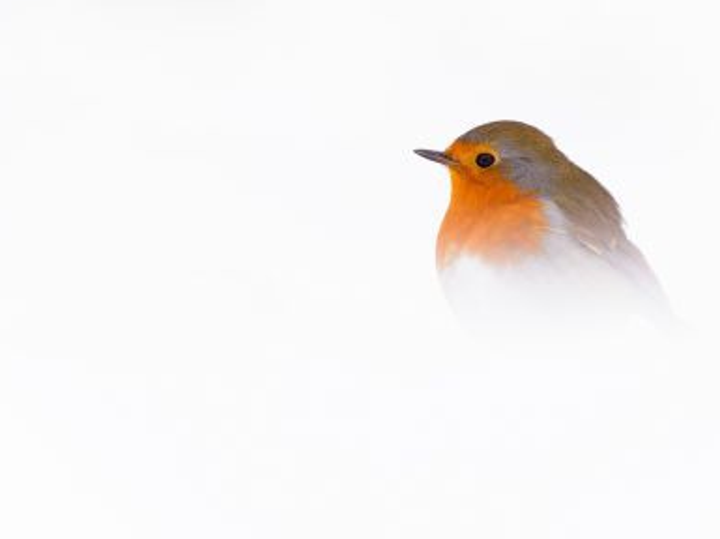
- Let me know the depth of the bird at (535,240). I need it in cm. Tell me briefly.
- The camera is separated from the bird at (535,240) by 39 centimetres.
